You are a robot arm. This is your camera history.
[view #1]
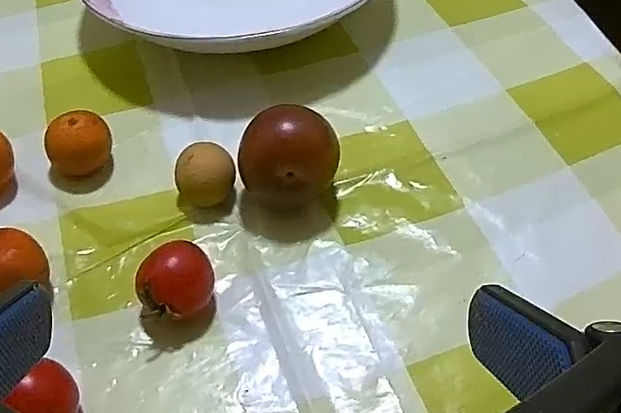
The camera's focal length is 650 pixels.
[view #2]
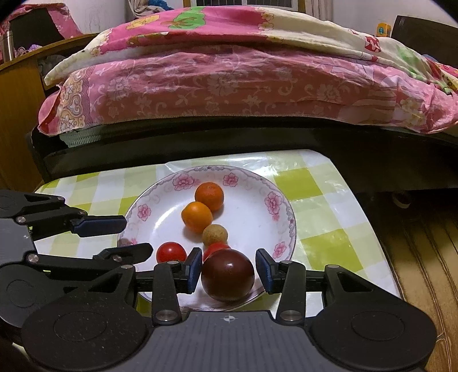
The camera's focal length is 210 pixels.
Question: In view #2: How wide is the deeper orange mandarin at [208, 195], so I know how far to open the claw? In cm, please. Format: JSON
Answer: {"result_cm": 3.4}

